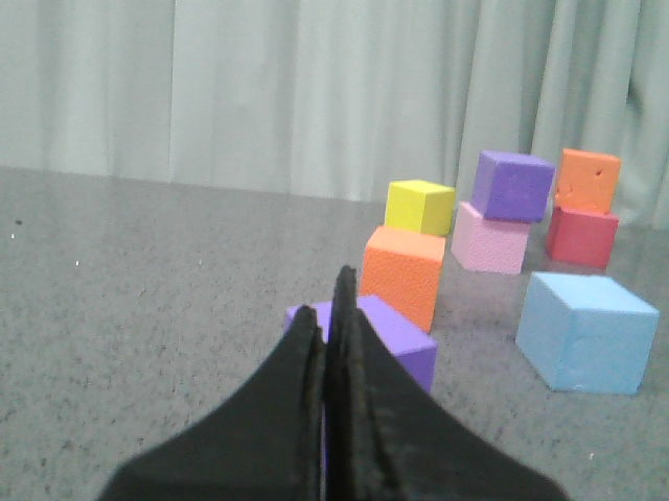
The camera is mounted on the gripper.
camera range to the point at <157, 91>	749 mm.
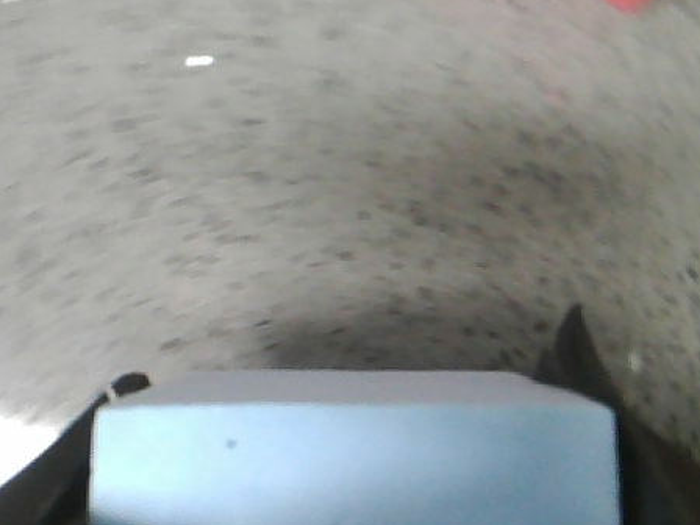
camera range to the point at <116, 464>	84 mm.
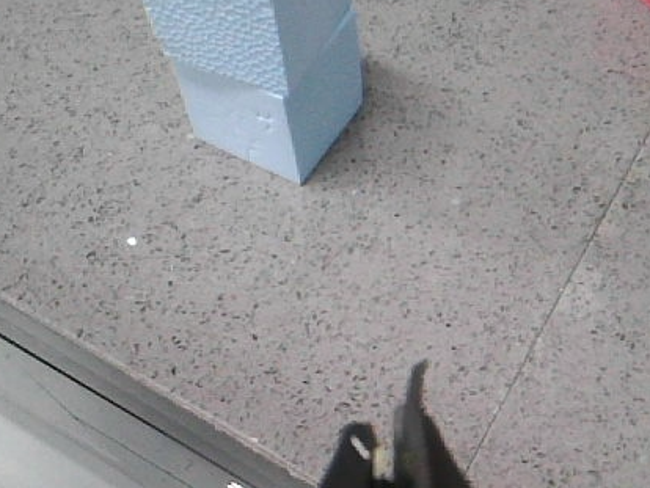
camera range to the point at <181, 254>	348 mm.
